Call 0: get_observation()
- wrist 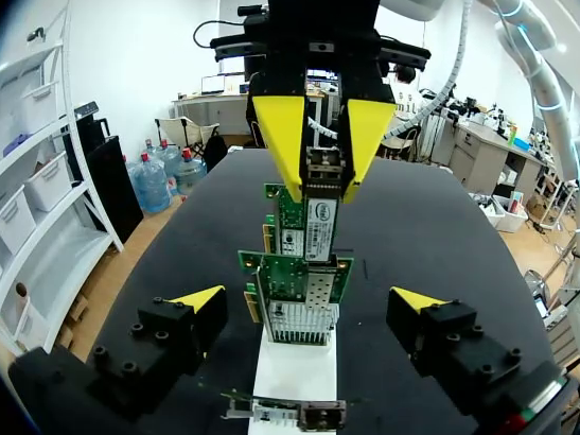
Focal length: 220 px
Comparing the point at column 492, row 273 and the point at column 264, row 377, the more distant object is the point at column 492, row 273.
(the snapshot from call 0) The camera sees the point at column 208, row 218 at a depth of 39.0 cm.
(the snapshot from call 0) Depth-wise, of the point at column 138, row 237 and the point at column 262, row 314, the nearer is the point at column 262, row 314.
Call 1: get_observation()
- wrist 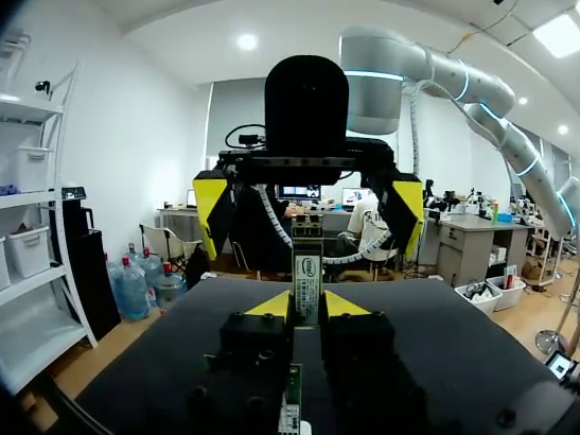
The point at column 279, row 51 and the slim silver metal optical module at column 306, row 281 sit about 272.7 cm from each other.
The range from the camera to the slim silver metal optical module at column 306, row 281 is 11.5 cm.
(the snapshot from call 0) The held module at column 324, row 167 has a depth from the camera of 9.6 cm.
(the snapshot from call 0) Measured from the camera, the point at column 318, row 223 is 10.6 cm away.
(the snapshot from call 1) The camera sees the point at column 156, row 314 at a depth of 143.1 cm.
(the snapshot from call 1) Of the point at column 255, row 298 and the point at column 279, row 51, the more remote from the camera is the point at column 279, row 51.
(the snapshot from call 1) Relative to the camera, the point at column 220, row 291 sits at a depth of 52.4 cm.
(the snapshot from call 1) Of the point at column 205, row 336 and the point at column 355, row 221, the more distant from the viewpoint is the point at column 355, row 221.
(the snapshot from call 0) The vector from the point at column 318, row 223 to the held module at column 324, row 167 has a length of 2.7 cm.
